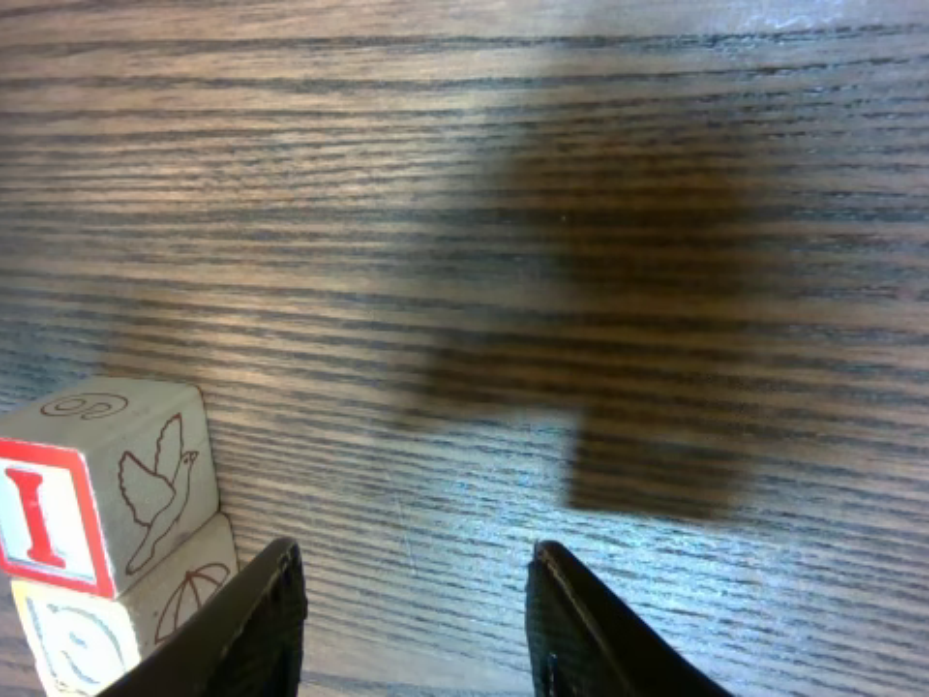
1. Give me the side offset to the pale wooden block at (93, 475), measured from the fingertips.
Left by 53 mm.
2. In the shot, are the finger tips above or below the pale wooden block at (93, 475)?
Below.
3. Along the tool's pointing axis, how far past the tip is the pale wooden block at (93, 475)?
~14 mm.
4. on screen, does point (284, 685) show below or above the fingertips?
Below.
